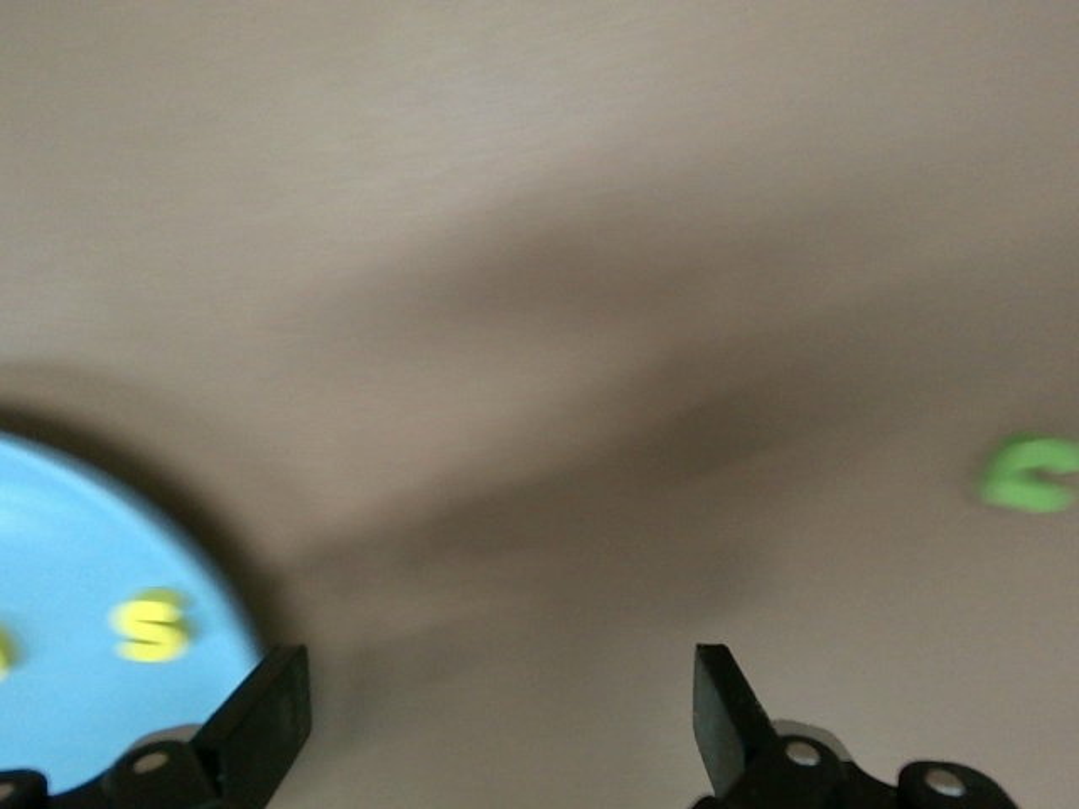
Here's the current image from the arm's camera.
For this image, determine the depth of the yellow letter at pixel (152, 622). Use inches. A rough figure will do. Reply in plain English.
Answer: In this image, the depth of the yellow letter at pixel (152, 622) is roughly 9 inches.
check: width of the yellow letter at pixel (152, 622) < 2 inches? Return a boolean.
Answer: True
